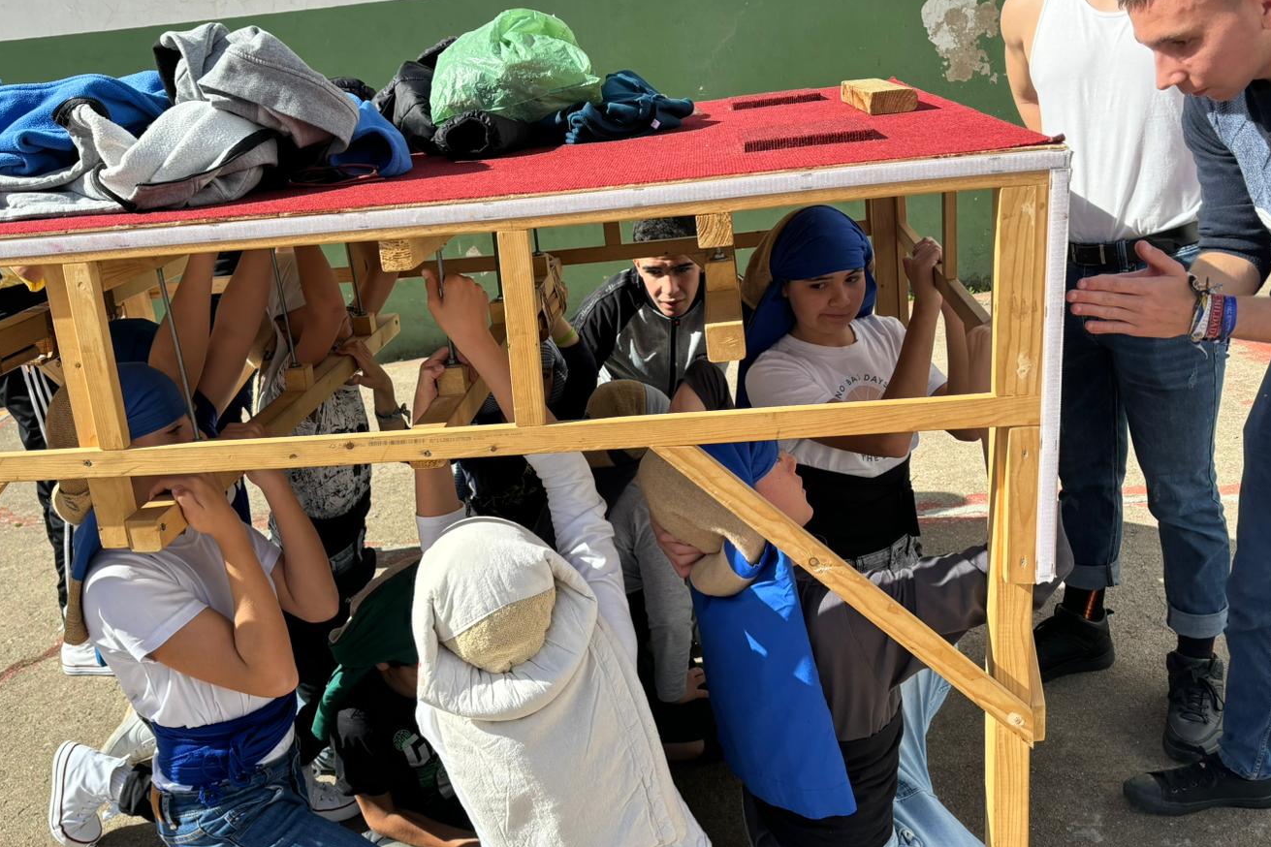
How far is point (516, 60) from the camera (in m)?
2.600
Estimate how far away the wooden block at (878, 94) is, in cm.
251.0
